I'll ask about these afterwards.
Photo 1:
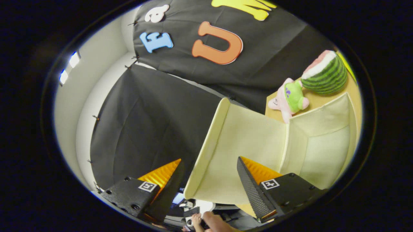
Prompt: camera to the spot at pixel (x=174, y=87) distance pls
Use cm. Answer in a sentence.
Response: In this image, the depth of the spot at pixel (x=174, y=87) is roughly 85.6 centimeters.

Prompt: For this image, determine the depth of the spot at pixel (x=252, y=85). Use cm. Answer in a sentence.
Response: From the viewpoint of this photo, the spot at pixel (x=252, y=85) is 65.9 centimeters away.

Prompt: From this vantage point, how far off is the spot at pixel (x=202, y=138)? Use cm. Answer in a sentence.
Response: The estimated depth of the spot at pixel (x=202, y=138) from the camera is 80.7 centimeters.

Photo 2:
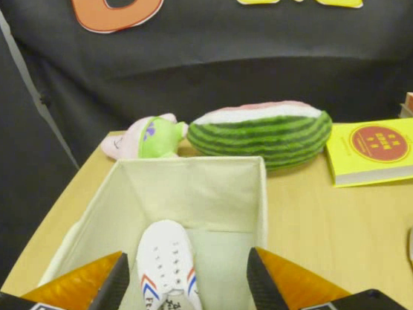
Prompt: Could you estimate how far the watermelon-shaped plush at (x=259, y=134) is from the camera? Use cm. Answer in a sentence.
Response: The distance from the camera to the watermelon-shaped plush at (x=259, y=134) is 41.6 centimeters.

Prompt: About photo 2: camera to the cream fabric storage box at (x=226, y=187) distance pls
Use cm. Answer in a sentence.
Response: In camera coordinates, the cream fabric storage box at (x=226, y=187) has a depth of 29.9 centimeters.

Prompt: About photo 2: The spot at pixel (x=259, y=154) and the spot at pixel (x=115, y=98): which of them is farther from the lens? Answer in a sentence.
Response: Between the spot at pixel (x=259, y=154) and the spot at pixel (x=115, y=98), the greater distance from the camera belongs to the spot at pixel (x=115, y=98).

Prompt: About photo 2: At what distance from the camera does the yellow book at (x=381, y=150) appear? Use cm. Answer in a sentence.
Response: From the lens, the yellow book at (x=381, y=150) is about 41.7 centimeters away.

